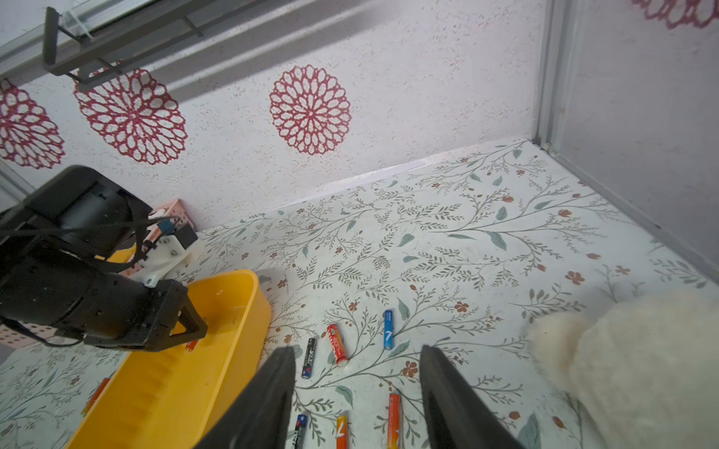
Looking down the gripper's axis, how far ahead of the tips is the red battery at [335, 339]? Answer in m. 0.151m
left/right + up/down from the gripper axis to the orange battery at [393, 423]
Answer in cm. 3.3cm to the right and 17.3cm down
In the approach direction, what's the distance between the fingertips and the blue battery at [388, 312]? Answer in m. 0.170m
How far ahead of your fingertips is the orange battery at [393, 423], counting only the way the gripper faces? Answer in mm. 67mm
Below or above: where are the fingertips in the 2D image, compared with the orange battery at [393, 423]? above
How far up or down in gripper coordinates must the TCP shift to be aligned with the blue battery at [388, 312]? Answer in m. 0.148m down
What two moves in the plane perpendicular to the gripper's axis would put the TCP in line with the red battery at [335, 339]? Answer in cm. 2.7cm to the left and 17.0cm down
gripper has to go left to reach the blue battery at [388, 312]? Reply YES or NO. NO
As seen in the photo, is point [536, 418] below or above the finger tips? below
